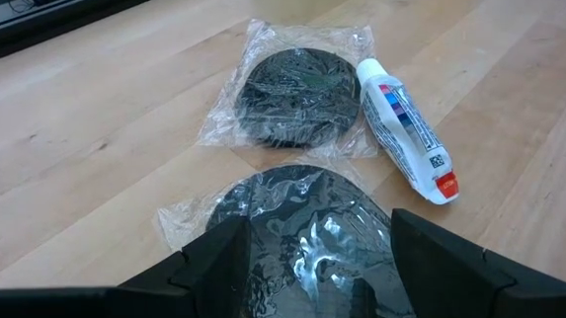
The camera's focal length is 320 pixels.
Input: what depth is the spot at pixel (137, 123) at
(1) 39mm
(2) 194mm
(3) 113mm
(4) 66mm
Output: (2) 194mm
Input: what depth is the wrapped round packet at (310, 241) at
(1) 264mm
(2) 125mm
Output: (2) 125mm
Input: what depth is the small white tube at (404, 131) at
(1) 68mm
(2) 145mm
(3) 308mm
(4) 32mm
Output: (2) 145mm
